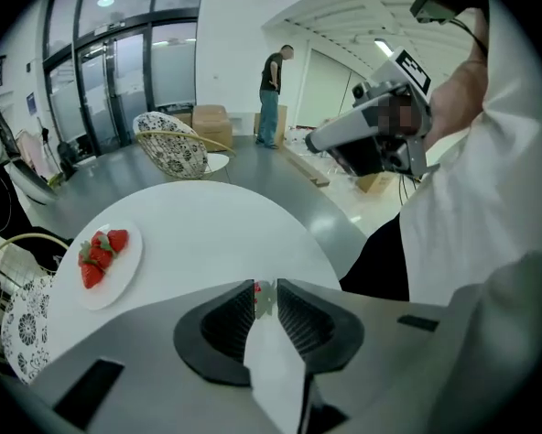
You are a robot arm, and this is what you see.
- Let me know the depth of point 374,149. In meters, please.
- It's roughly 0.15m from the lens.
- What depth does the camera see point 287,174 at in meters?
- Roughly 1.80m from the viewpoint.
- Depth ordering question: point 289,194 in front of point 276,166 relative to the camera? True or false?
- true
